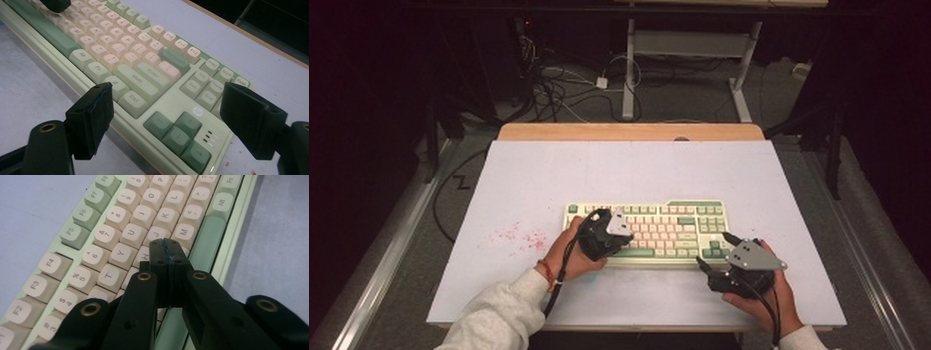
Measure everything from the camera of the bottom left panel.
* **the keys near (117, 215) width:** 0.02 metres.
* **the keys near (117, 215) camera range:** 0.13 metres.
